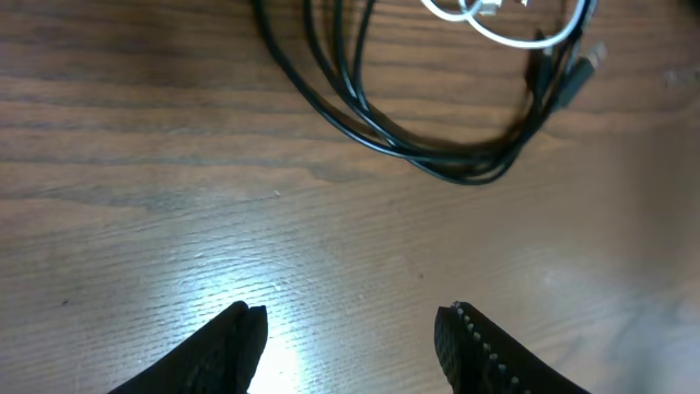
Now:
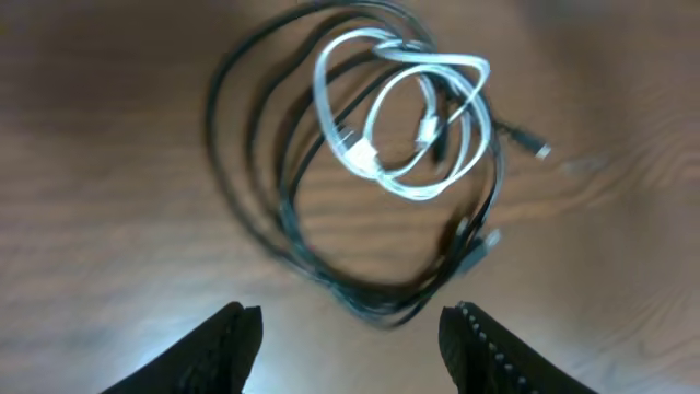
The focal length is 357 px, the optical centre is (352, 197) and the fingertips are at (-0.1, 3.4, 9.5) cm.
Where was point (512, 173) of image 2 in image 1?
[605, 75]
